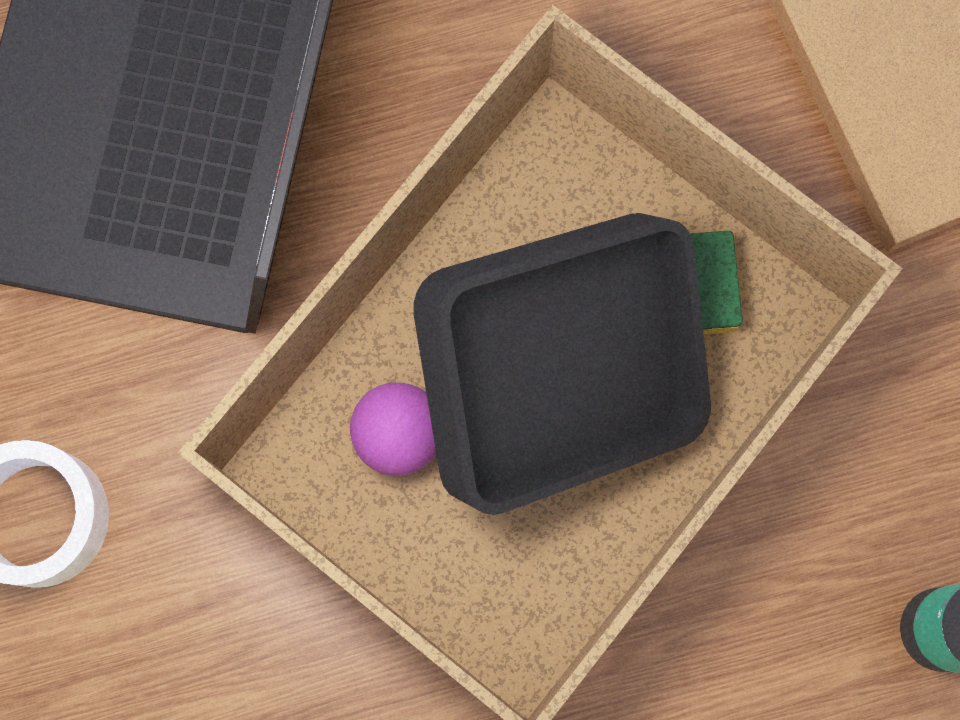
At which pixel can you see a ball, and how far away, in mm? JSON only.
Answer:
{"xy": [393, 429], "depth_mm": 1173}

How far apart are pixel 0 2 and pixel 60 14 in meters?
0.053

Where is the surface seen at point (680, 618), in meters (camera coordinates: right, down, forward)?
(0.144, 0.186, 1.218)

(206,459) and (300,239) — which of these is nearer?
(206,459)

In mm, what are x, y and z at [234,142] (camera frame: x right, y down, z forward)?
(-184, -163, 1269)

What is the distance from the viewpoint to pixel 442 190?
4.053 ft

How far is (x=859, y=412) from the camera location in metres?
1.243

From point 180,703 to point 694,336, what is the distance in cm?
45.0

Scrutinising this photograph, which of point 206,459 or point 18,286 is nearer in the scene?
point 206,459

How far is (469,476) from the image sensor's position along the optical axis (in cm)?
111.6

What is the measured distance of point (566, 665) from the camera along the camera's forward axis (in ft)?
3.968

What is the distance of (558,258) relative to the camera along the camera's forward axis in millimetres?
1118

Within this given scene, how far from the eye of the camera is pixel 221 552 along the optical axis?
4.029 feet

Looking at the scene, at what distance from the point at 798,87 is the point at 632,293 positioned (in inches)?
8.99

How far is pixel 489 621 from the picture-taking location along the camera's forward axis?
1215mm

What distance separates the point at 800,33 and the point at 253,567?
0.564 m

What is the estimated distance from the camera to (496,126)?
1.246 metres
